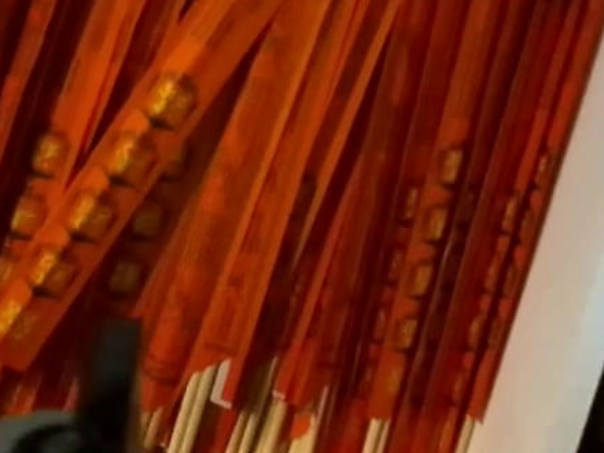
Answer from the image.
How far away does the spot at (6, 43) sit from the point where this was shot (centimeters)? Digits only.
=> 37.0
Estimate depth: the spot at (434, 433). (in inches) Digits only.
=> 17.2
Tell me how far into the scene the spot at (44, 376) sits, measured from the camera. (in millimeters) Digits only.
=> 407
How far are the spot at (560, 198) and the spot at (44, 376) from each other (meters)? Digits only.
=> 0.220
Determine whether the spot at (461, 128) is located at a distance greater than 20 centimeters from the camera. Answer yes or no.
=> yes
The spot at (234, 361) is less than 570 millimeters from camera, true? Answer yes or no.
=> yes
